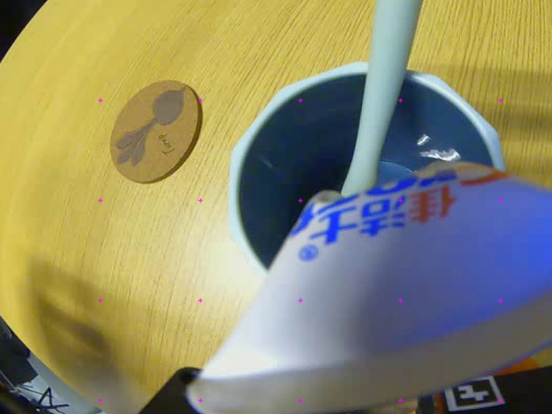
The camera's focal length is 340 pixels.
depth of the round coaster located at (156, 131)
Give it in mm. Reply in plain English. About 233 mm from the camera.
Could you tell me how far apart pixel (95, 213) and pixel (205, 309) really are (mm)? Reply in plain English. 124 mm or so.
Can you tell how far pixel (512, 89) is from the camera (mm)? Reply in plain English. Its depth is about 157 mm.
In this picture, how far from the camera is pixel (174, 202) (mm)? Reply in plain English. I'd say 221 mm.
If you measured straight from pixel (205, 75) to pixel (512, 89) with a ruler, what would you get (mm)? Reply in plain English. Approximately 215 mm.
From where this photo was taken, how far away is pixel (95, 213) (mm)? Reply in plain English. Somewhere near 244 mm.
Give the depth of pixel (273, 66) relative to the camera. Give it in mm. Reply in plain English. About 214 mm from the camera.
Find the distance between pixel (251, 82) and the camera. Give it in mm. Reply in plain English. Estimated at 217 mm.
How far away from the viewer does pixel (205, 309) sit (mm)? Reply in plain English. Estimated at 204 mm.
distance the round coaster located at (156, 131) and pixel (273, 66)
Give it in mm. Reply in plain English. It's about 101 mm.
